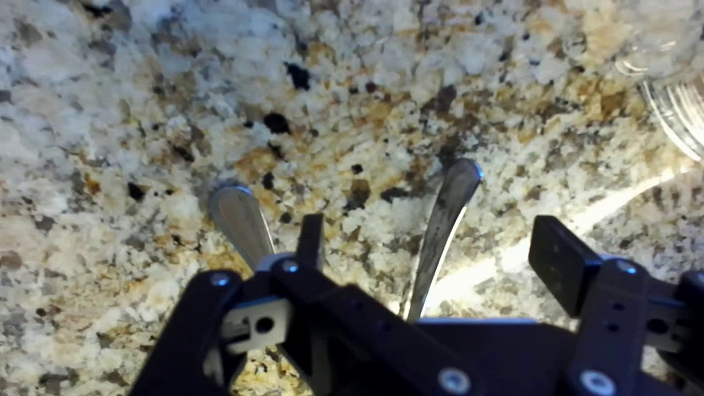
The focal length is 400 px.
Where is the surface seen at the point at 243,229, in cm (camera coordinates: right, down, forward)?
(-5.1, 1.4, 18.6)

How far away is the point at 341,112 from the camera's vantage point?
0.174 metres

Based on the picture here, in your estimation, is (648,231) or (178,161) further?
(648,231)

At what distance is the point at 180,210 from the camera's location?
0.184 metres

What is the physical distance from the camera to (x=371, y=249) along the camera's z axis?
198 mm

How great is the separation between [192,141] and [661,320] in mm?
177

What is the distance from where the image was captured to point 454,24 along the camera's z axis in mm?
164

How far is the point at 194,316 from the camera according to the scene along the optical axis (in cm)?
9.5

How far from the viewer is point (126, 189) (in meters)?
0.179

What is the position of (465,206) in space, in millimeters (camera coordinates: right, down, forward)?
(52, 4, 190)

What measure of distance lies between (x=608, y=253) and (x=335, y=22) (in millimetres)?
176

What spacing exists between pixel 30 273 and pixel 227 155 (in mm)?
112

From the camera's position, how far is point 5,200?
0.581 feet

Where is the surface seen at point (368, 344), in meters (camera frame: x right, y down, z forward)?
(0.003, 0.029, 0.080)

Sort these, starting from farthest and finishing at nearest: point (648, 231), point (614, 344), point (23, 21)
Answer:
point (648, 231) → point (23, 21) → point (614, 344)

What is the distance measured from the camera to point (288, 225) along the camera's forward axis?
0.191m

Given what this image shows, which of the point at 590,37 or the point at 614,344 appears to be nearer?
the point at 614,344

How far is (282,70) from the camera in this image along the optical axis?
0.166 metres

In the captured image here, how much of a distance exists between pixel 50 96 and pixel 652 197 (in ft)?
0.900

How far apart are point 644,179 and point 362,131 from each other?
0.139 metres

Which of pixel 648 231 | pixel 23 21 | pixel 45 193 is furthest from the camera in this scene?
pixel 648 231

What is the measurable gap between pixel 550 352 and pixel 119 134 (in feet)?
0.574

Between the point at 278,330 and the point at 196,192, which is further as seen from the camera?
the point at 196,192
